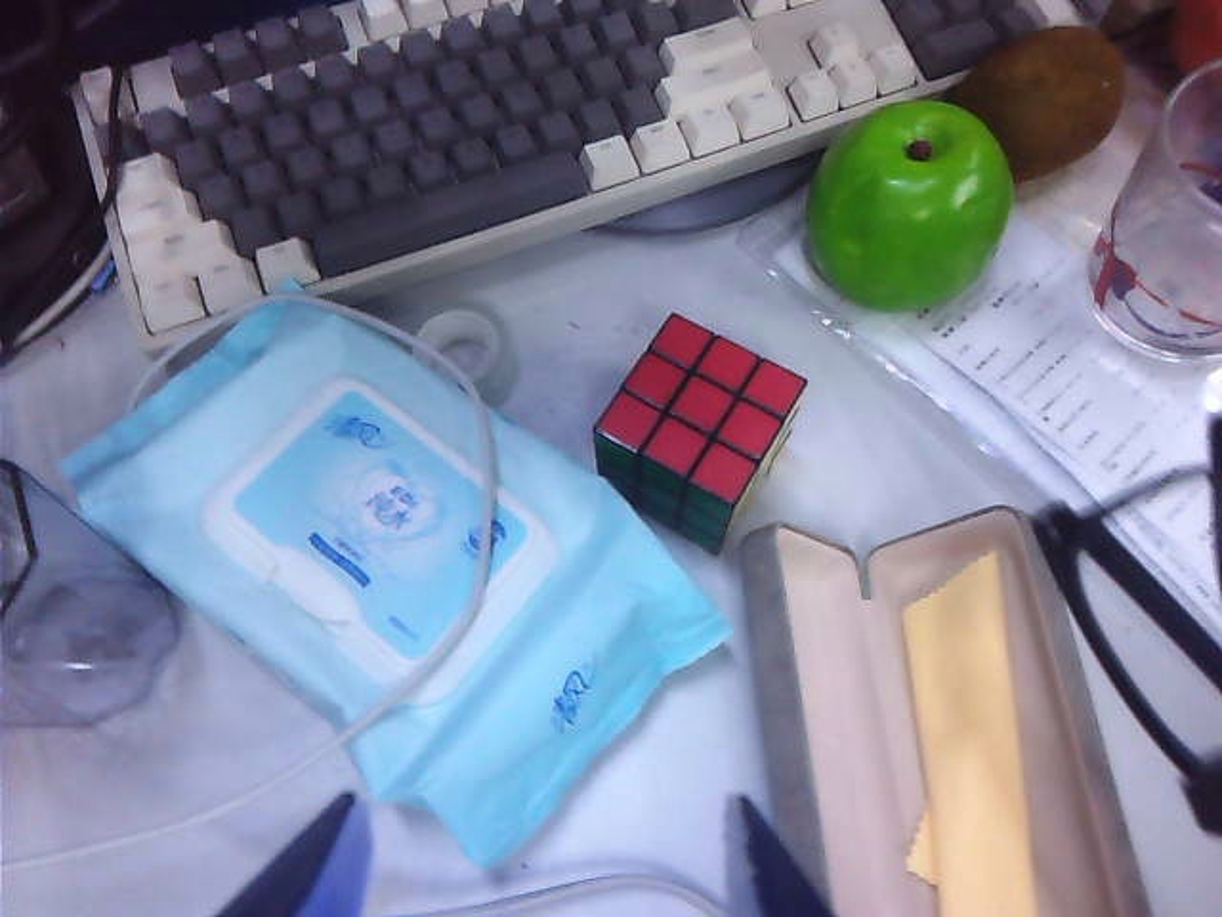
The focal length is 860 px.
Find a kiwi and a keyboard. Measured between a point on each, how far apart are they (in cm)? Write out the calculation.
Kiwi: at (1041, 98), depth ≈ 35.4 cm
Keyboard: at (480, 134), depth ≈ 37.6 cm
Difference in the image plane ≈ 23.2 cm
Depth difference = 37.6 − 35.4 = 2.2 cm
Straight-line distance = √(difference in the image plane² + depth difference²) = √(23.2² + 2.2²) = 23.3 cm
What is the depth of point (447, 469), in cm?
31.4
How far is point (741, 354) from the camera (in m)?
0.312
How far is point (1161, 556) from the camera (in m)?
0.331
